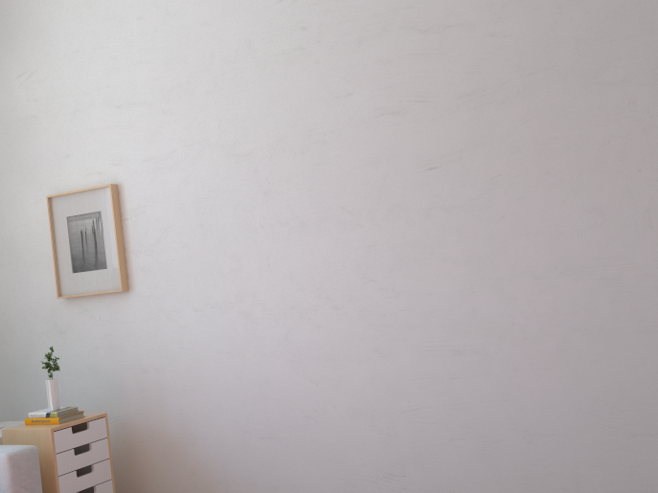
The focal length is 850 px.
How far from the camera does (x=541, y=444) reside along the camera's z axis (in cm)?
322

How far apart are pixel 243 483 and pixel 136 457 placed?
2.06ft

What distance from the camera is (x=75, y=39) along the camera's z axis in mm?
4263

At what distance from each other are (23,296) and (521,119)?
276 centimetres

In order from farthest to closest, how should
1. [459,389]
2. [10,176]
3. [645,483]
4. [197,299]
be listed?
[10,176] > [197,299] > [459,389] > [645,483]

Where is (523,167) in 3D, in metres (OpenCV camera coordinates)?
(0.74, -0.30, 3.24)

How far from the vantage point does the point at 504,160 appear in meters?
3.27

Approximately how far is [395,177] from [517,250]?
0.59m

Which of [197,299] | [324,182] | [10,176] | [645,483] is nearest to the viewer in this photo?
[645,483]

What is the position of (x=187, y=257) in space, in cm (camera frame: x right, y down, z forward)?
(-66, 5, 398)

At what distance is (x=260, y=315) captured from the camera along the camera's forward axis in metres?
3.80

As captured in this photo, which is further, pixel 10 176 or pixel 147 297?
pixel 10 176

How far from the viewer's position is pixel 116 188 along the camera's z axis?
13.6 ft

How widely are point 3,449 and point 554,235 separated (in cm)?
236

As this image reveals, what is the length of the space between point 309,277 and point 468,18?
1.25m

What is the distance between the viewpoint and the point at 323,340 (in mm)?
3652

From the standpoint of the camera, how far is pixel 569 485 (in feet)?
10.4

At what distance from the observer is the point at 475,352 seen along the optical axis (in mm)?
3339

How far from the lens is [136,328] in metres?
4.13

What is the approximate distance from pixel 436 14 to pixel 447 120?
42 cm

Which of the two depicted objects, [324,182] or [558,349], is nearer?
[558,349]

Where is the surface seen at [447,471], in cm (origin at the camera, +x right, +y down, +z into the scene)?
(48, 91, 340)

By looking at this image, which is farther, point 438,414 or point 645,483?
point 438,414
